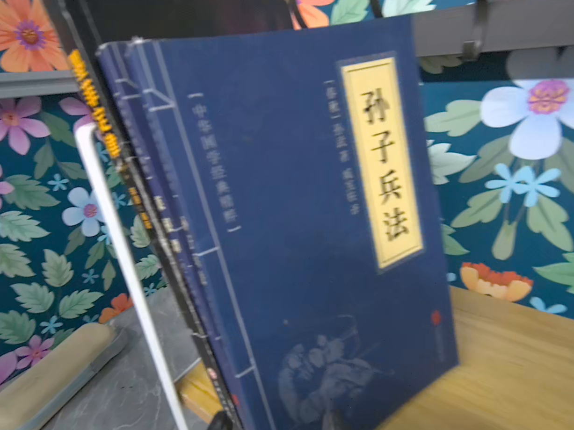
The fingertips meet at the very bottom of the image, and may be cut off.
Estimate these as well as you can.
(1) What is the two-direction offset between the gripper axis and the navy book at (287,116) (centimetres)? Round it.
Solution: right by 1 centimetre, up by 7 centimetres
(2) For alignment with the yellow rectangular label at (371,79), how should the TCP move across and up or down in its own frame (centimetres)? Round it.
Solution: right by 5 centimetres, up by 9 centimetres
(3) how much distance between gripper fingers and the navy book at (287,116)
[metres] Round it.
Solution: 0.11 metres
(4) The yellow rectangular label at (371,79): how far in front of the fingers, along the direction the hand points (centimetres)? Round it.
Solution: 10 centimetres
